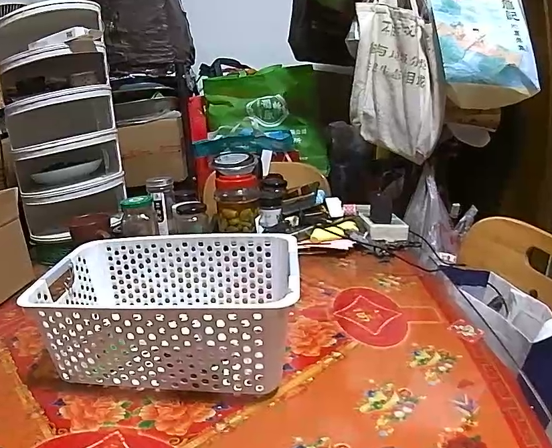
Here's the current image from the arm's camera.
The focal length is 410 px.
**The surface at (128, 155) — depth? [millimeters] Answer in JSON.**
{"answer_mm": 1210}

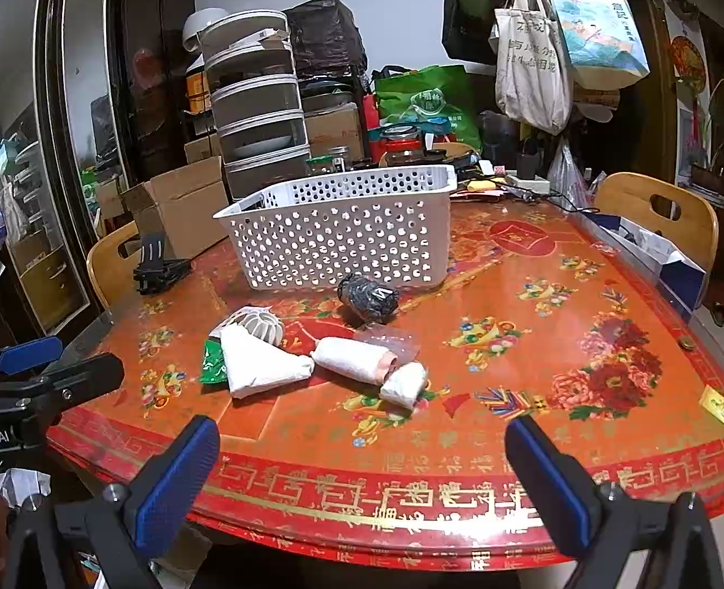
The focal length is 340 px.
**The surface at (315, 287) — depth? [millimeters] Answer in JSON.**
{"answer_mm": 432}

